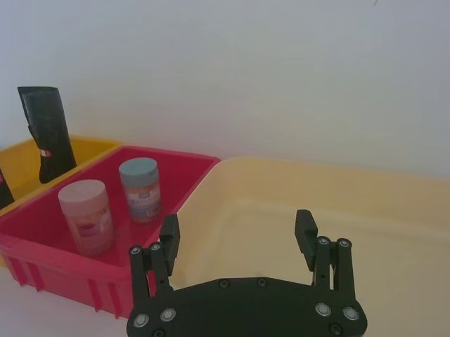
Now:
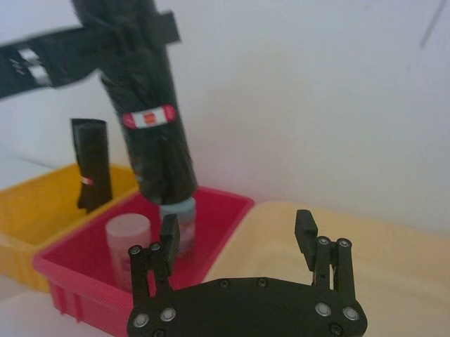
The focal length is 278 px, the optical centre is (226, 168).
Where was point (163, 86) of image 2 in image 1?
moved
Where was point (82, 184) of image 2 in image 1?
[39, 156]
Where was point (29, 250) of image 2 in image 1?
out of view
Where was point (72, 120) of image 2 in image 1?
[19, 88]
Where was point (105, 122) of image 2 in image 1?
[56, 89]
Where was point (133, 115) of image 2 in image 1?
moved
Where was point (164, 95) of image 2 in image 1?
moved
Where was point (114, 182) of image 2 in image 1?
[76, 153]
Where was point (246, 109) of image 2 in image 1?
[206, 64]
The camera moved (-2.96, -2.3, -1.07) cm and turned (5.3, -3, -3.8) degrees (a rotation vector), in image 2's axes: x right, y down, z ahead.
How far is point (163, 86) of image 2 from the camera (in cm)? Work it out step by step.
Match in image 1: it moved, so can't triangulate
Depth by eye ≈ 18.5 cm
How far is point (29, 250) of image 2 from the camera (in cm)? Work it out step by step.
Match in image 1: out of view, so can't triangulate
Depth by eye ≈ 29.1 cm
